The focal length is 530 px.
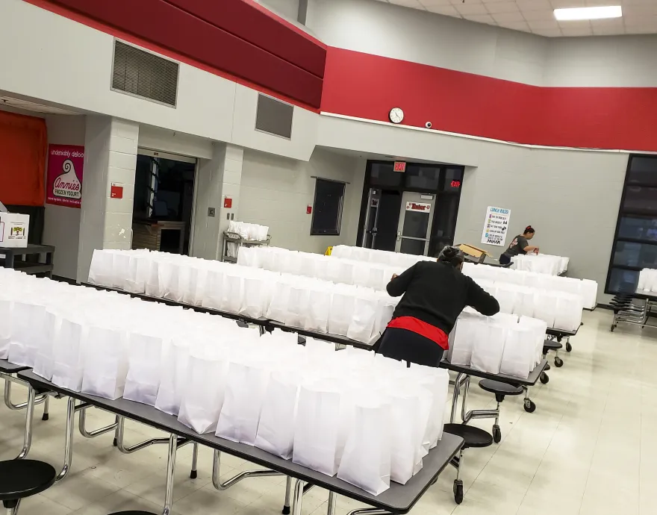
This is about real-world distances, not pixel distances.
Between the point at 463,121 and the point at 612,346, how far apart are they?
17.0 feet

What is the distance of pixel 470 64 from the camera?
10453mm

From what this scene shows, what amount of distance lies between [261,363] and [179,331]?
0.60m

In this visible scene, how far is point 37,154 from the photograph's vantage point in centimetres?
684

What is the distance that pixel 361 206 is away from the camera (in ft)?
40.1

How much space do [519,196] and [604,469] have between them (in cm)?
812

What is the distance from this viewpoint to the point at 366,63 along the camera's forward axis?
10070 mm

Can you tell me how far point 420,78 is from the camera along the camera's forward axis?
1031cm

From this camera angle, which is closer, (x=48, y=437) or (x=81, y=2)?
(x=48, y=437)

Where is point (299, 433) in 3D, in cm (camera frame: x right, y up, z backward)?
(-10, -60, -182)

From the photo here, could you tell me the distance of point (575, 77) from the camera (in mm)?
10516

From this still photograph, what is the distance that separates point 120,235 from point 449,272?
4571 mm

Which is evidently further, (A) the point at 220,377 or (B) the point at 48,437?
(B) the point at 48,437

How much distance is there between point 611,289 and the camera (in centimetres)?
1045

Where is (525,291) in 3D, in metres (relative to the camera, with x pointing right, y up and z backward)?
(1.74, -0.30, -4.69)

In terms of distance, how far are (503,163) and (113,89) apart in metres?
7.57

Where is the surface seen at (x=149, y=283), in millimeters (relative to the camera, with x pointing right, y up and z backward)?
(-1469, -218, -4363)

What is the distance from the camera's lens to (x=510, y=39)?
10.5 m

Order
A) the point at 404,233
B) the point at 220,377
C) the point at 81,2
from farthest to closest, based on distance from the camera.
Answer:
the point at 404,233 → the point at 81,2 → the point at 220,377

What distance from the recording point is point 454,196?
1123 cm

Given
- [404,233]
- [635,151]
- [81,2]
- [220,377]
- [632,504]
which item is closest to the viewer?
[220,377]

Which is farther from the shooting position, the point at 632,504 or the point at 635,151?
the point at 635,151

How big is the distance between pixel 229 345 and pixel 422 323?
152cm
